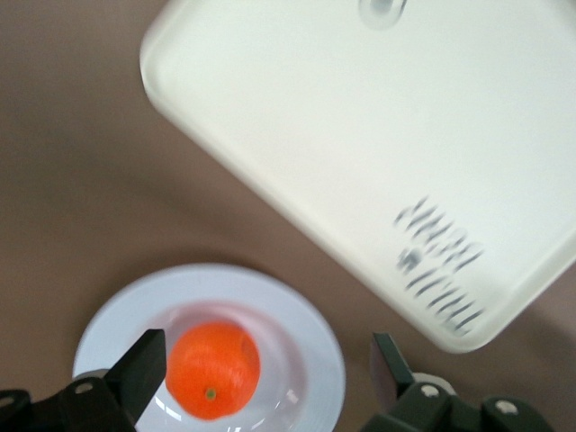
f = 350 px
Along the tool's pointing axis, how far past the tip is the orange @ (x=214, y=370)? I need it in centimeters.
7.3cm.
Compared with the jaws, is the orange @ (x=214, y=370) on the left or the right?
Left.
